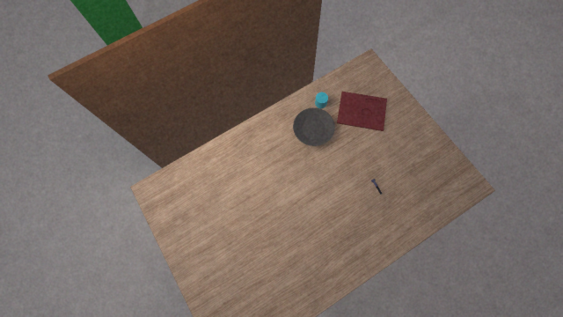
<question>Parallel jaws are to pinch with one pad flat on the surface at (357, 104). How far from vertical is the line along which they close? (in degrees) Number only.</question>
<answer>0</answer>
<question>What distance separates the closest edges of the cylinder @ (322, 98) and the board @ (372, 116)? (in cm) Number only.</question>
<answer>4.6</answer>
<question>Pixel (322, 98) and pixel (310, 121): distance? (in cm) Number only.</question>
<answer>9.5</answer>
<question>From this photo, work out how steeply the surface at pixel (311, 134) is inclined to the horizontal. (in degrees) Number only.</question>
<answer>2</answer>
